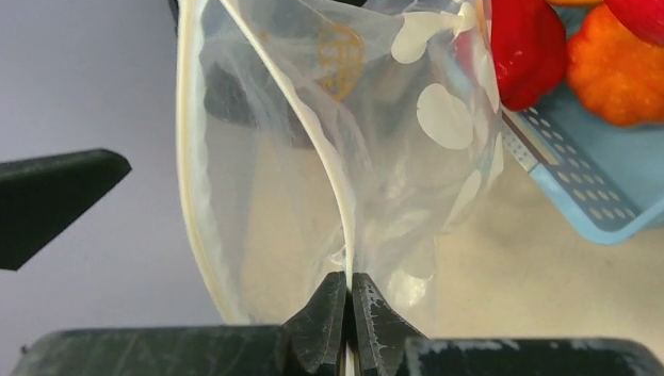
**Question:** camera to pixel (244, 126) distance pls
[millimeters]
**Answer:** I'd say 164 mm.

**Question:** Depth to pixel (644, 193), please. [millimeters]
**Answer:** Depth: 300 mm.

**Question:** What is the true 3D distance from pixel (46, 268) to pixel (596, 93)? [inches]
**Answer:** Looks like 25.9 in.

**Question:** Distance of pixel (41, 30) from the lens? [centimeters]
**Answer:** Pixel (41, 30) sits about 57.7 cm away.

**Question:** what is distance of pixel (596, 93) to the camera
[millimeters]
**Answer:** Looks like 279 mm.

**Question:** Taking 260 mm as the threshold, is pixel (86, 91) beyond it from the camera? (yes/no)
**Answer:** Yes.

